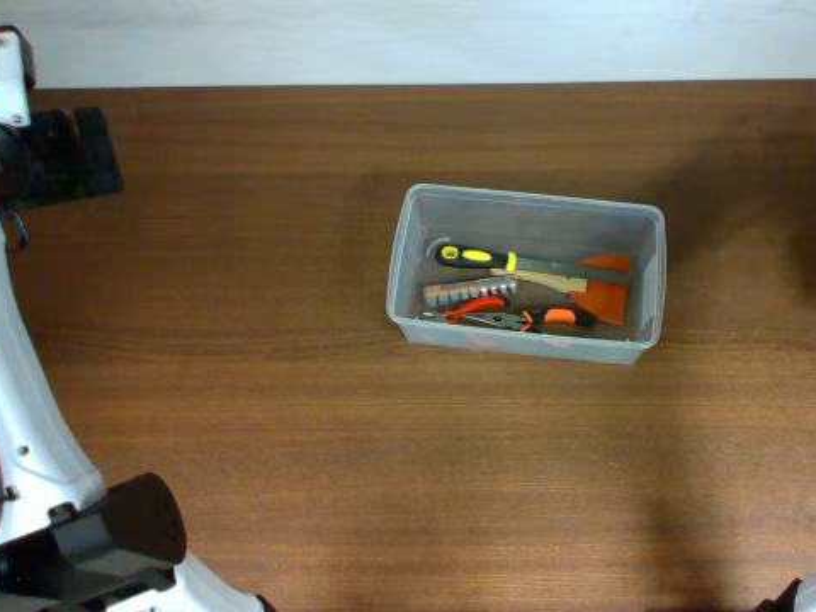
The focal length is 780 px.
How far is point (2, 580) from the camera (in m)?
0.441
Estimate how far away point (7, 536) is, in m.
0.405
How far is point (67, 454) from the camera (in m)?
0.431
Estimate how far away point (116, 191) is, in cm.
60.9
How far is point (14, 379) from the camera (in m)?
0.414
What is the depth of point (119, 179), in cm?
61.1
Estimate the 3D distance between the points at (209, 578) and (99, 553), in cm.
21.2
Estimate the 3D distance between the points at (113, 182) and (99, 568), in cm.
30.9
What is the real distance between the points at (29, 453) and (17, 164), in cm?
22.4
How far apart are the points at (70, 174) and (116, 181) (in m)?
0.034
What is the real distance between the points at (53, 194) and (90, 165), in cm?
3.7
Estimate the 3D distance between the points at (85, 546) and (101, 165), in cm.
31.9
